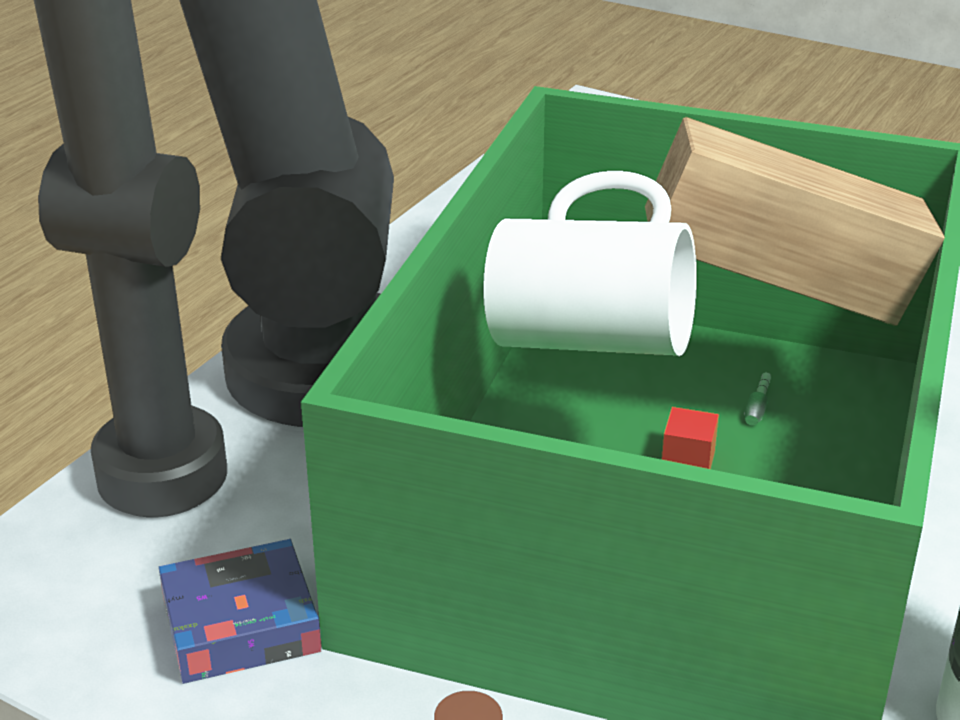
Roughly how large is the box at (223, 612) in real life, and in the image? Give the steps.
Actual size ~ 7.8 cm
Edges: (169, 625), (309, 593)
Apparent size = sqrt((309 - 169)**2 + (625 - 593)**2) = 144 px
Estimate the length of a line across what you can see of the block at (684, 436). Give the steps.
Actual size ~ 3.2 cm
Edges: (664, 433), (715, 441)
Apparent size = sqrt((715 - 664)**2 + (441 - 433)**2) = 52 px
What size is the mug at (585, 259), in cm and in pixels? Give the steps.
Actual size ~ 12.5 cm
Edges: (487, 254), (695, 265)
Apparent size = sqrt((695 - 487)**2 + (265 - 254)**2) = 208 px
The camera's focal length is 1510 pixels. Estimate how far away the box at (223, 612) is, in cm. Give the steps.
Depth = focal length * actual size / apparent size = 1510 * 7.8 / 144 = 81.8 cm
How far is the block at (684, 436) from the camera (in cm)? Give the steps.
Depth = focal length * actual size / apparent size = 1510 * 3.2 / 52 = 92.9 cm
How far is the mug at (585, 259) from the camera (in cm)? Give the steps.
Depth = focal length * actual size / apparent size = 1510 * 12.5 / 208 = 90.7 cm
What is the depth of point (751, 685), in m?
0.754
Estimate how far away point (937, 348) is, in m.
0.787
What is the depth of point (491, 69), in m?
3.160
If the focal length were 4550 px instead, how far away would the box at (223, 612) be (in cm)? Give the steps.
Depth = focal length * actual size / apparent size = 4550 * 7.8 / 144 = 246.5 cm
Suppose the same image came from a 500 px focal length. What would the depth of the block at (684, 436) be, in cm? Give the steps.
Depth = focal length * actual size / apparent size = 500 * 3.2 / 52 = 30.8 cm
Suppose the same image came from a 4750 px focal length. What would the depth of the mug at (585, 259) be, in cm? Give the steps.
Depth = focal length * actual size / apparent size = 4750 * 12.5 / 208 = 285.5 cm
